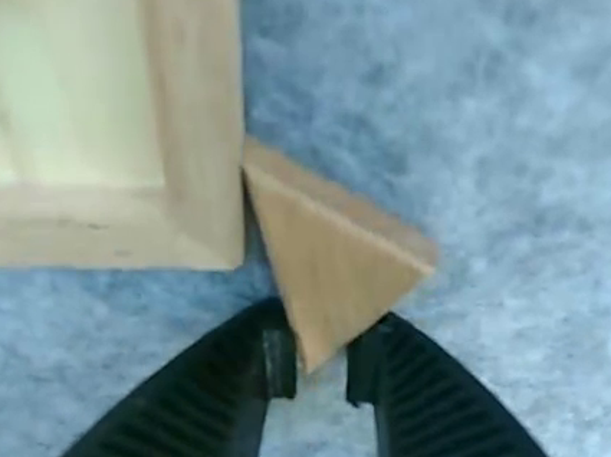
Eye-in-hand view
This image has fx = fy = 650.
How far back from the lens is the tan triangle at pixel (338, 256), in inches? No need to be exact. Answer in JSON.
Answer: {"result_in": 4}
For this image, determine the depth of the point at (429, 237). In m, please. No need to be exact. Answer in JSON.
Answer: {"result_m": 0.10}
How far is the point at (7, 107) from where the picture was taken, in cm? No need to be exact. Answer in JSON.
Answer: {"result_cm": 8}
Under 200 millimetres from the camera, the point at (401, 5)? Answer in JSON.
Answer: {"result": true}
